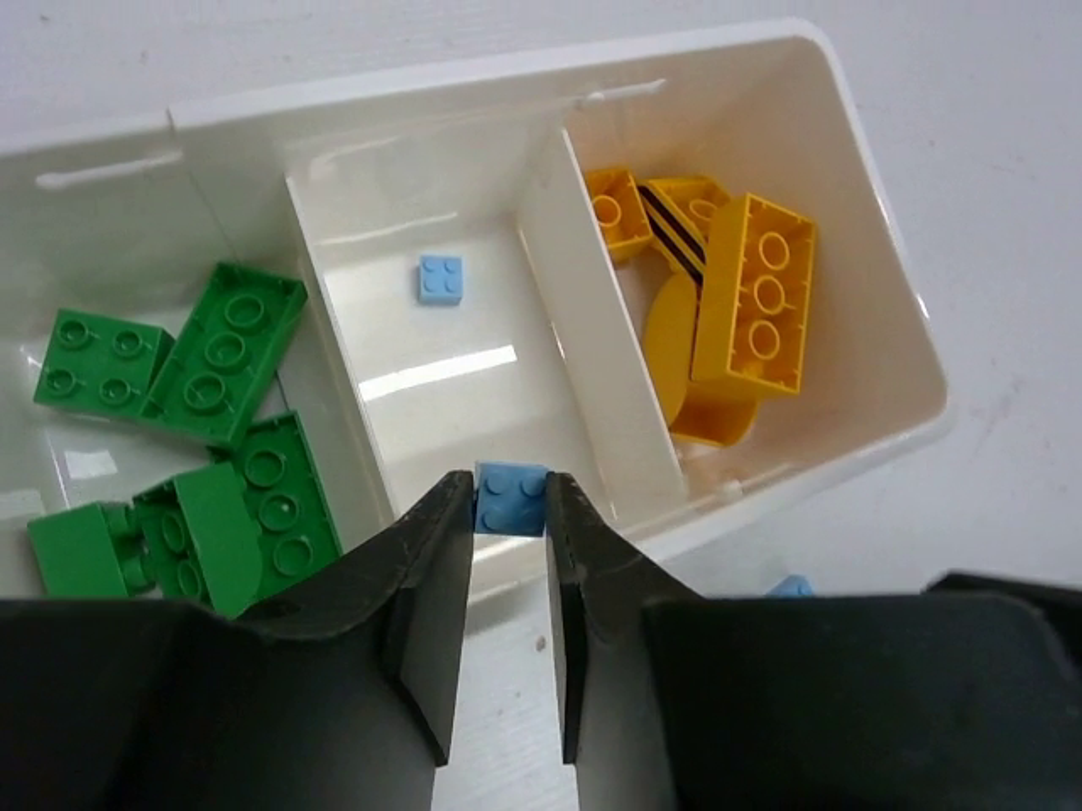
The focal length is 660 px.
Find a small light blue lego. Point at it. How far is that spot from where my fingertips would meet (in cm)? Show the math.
Where the fingertips would meet: at (518, 487), depth: about 14.9 cm
Small light blue lego: at (513, 495), depth: about 14.6 cm
Forward = object depth - fingertip depth = 14.6 - 14.9 = -0.3 cm
Right of the fingertips: about -0.1 cm
Down from the fingertips: about 0.2 cm
Straight-line distance = sqrt(forward^2 + right^2 + down^2) = sqrt((-0.3)^2 + (-0.1)^2 + 0.2^2) = 0.4 cm
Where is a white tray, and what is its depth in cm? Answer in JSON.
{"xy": [491, 76], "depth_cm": 17.9}
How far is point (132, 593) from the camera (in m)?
0.20
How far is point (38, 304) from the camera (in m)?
0.21
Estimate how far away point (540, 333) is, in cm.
26.7
